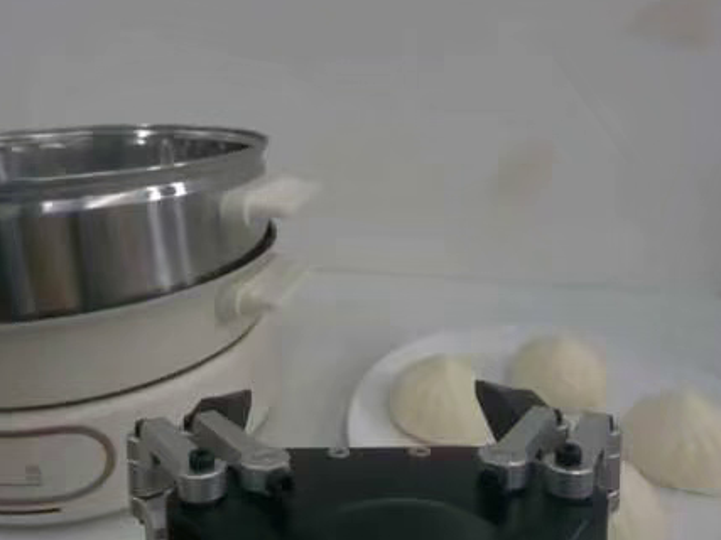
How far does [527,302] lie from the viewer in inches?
27.16

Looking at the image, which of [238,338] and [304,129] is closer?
[238,338]

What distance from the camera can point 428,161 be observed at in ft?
2.354

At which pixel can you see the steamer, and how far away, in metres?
(32,242), 0.268 metres

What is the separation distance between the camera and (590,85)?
2.147 ft

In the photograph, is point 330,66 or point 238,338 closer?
point 238,338

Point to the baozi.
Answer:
(443, 397)

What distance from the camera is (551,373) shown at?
0.481m

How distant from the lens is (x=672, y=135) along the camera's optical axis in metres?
0.659

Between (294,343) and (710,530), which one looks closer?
(710,530)

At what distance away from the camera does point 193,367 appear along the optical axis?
0.351m

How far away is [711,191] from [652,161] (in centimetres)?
7.9

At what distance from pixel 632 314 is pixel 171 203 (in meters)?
0.554

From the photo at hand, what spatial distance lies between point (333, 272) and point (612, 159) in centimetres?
38.1

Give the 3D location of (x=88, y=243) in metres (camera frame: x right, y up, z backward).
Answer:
(-0.140, 0.013, -0.281)

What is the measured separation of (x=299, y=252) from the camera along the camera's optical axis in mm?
791

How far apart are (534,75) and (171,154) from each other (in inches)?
16.83

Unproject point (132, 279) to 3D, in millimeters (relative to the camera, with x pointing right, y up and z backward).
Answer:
(-125, -5, -300)

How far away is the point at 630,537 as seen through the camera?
32.0 cm
